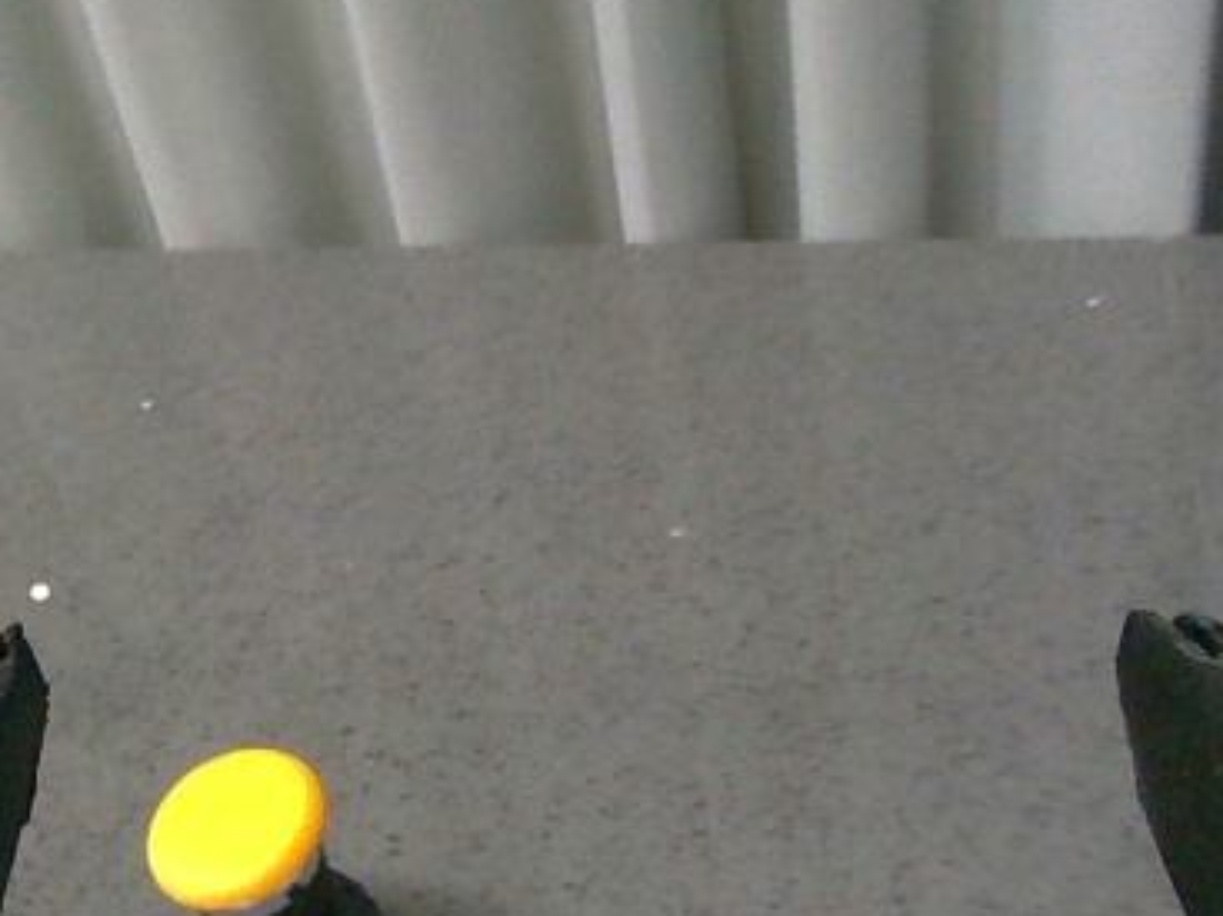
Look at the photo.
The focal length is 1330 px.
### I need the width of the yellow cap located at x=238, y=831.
37 mm.

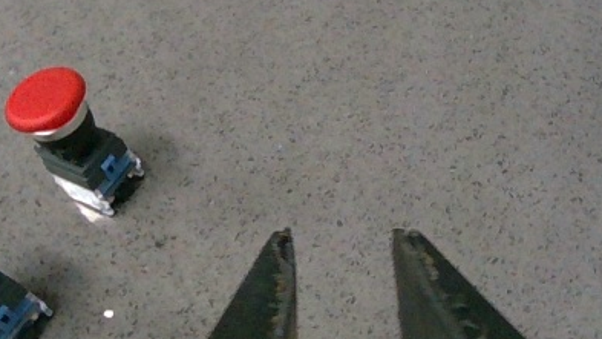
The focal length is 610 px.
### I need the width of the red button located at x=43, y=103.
38 mm.

